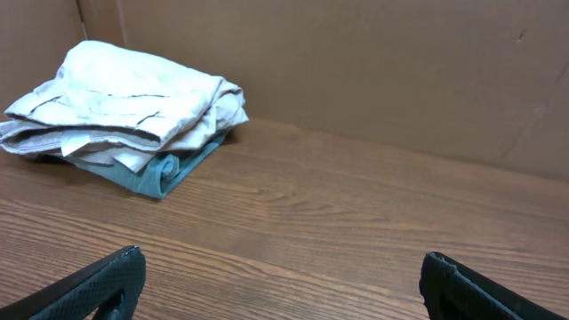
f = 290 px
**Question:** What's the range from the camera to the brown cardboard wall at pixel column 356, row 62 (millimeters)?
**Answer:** 530 mm

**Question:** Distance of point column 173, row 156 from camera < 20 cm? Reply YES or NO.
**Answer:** NO

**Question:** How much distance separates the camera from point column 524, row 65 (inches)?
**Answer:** 19.4 in

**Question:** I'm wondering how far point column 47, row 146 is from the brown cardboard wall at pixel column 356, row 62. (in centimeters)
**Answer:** 48.1 cm

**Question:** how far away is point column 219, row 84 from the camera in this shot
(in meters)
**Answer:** 0.488 m

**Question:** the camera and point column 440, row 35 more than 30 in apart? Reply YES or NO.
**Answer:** NO

